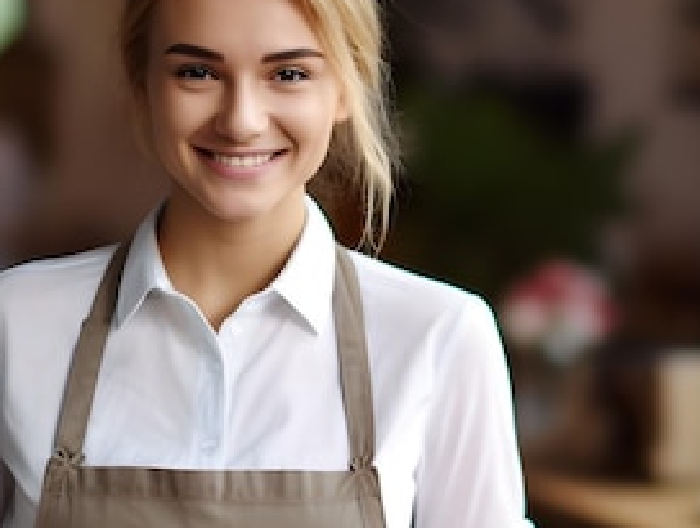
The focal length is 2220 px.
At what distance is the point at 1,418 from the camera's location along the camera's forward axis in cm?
184

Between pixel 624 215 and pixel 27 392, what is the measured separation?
3.28m

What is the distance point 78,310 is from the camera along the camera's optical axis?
188cm

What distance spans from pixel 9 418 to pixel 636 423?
96.8 inches

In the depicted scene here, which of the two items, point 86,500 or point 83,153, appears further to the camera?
point 83,153

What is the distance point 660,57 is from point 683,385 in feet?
5.89

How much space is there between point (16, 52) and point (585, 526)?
578 centimetres

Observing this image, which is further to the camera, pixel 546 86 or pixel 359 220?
pixel 546 86

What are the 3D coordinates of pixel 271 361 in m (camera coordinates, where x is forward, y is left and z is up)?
(1.87, 0.07, -0.08)

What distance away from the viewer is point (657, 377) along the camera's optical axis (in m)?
4.03

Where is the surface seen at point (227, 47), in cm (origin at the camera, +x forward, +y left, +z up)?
(179, 10, 17)

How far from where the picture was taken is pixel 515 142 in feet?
16.0

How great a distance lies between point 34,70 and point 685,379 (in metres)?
5.45

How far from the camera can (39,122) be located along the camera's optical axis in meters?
8.96

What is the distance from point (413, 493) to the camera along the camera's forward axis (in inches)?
74.2

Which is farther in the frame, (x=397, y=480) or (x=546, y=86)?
(x=546, y=86)

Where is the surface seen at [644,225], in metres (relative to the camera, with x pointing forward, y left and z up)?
(5.61, -0.75, 0.10)

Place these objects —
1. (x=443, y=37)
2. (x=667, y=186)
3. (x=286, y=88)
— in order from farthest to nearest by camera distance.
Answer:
(x=443, y=37), (x=667, y=186), (x=286, y=88)

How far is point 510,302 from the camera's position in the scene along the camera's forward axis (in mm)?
4284

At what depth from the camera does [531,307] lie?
4247 millimetres

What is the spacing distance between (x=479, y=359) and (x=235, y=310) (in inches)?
8.4

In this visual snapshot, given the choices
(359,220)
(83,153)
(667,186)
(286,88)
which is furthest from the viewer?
(83,153)

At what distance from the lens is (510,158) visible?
4.83 metres
